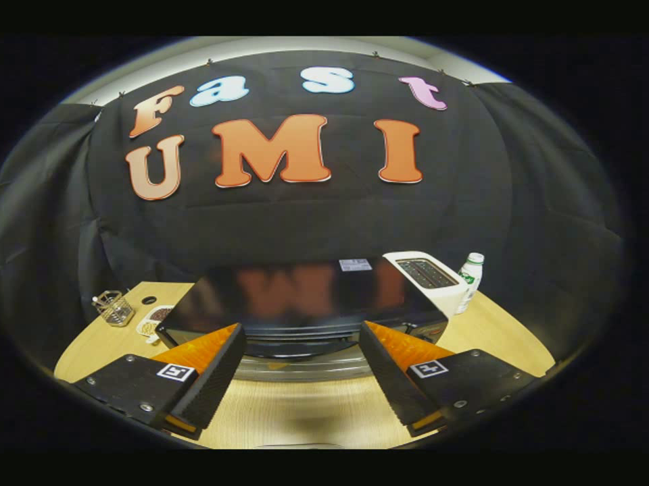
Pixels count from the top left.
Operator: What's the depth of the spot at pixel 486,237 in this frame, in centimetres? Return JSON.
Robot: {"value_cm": 81.1}
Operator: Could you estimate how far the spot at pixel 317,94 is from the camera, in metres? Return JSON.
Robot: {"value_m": 0.591}
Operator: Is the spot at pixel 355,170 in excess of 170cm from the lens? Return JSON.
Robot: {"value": false}
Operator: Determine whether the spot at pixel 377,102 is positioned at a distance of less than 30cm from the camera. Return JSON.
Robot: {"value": false}
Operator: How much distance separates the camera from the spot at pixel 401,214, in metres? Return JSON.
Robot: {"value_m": 0.757}
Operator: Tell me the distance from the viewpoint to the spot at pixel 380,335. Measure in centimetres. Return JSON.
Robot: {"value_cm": 12.9}
